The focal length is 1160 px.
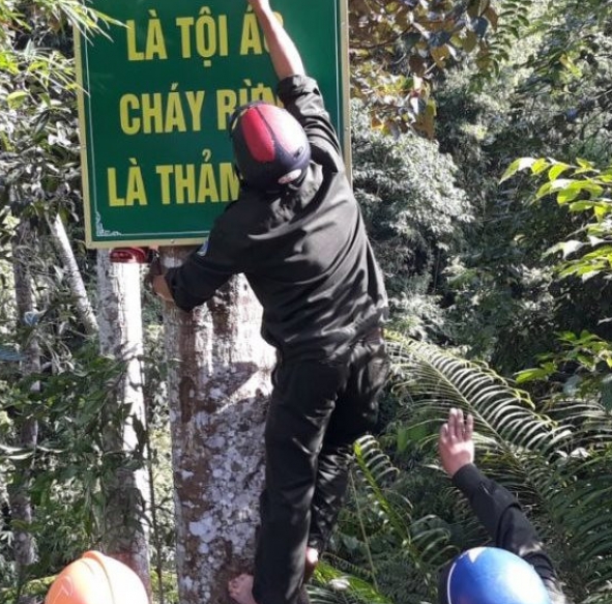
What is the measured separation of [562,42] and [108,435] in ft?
21.4

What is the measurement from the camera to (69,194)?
4.94 metres

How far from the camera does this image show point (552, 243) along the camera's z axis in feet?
27.3

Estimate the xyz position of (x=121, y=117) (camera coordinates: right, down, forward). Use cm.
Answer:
(-59, -59, 364)

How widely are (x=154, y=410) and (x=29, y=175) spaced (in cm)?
108

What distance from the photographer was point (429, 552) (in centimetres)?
458

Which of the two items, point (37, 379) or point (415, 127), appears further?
point (415, 127)

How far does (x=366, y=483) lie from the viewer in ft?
16.5

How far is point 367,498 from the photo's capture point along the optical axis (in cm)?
508

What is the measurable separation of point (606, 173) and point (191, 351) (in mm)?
1567

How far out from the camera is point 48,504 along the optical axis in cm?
363

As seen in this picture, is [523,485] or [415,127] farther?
[415,127]

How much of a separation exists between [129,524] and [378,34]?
3199mm

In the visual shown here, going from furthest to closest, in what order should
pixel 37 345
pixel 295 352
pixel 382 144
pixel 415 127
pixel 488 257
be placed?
1. pixel 382 144
2. pixel 488 257
3. pixel 415 127
4. pixel 37 345
5. pixel 295 352

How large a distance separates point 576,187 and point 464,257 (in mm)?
5770

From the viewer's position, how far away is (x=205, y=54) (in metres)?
3.62

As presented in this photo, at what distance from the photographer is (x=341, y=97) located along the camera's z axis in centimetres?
366

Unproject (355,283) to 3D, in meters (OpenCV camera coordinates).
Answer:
(0.15, -0.06, 3.56)

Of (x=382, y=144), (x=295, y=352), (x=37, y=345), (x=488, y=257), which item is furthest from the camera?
(x=382, y=144)

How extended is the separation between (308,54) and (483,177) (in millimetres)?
11018

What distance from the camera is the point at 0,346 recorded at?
3.68 metres

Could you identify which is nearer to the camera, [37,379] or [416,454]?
[37,379]

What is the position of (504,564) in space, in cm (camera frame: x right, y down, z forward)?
(49, 66, 297)
